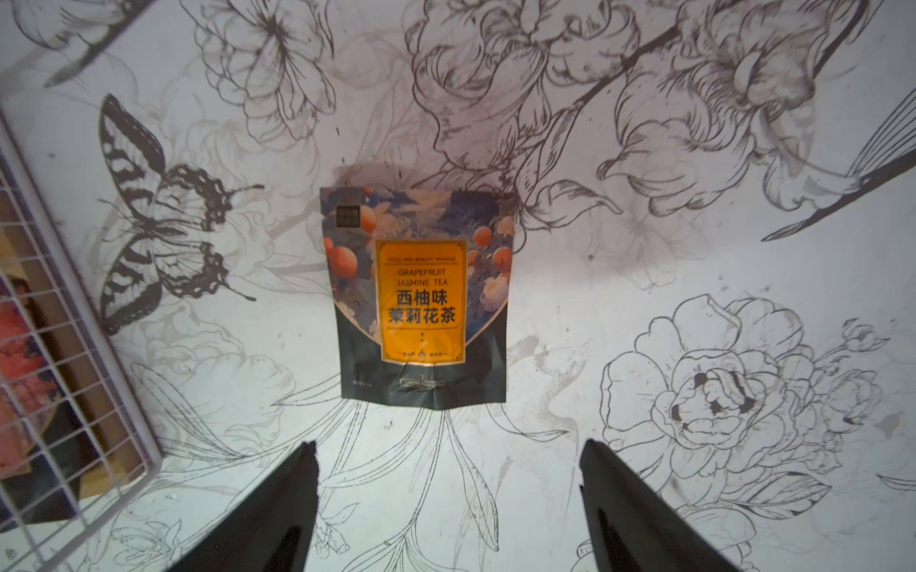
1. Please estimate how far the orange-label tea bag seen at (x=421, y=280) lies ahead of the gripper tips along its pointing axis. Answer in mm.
59 mm from the fingertips.
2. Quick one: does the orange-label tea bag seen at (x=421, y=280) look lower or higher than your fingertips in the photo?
In the photo, the orange-label tea bag seen at (x=421, y=280) appears higher than the fingertips.
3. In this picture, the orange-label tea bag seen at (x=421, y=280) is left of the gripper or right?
That's left.
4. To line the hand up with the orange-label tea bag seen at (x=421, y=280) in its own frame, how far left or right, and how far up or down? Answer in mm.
Move 13 mm left and 27 mm up.
